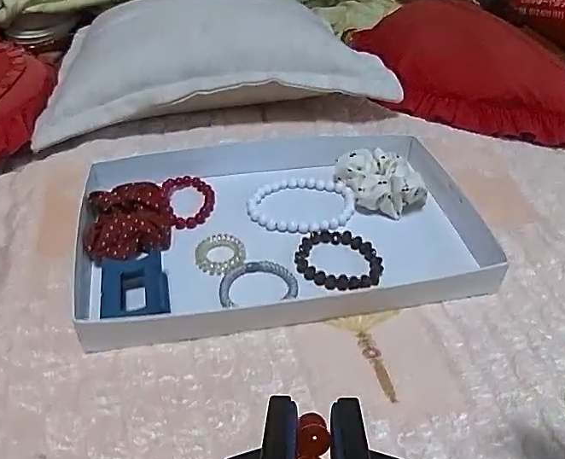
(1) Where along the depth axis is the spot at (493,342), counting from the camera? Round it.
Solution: 15 inches.
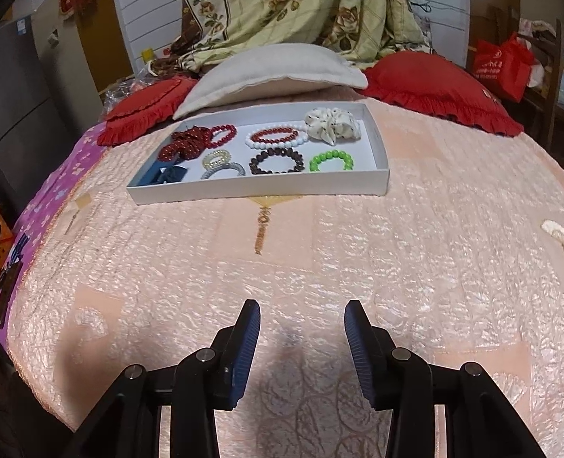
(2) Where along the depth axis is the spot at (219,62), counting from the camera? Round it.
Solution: 30 inches.
